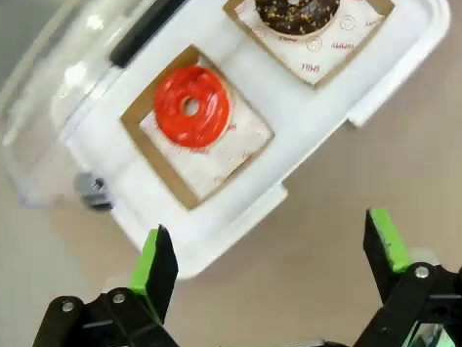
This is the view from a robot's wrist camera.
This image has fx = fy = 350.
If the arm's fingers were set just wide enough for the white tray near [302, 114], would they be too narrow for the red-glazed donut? No.
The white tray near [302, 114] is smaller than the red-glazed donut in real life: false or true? False.
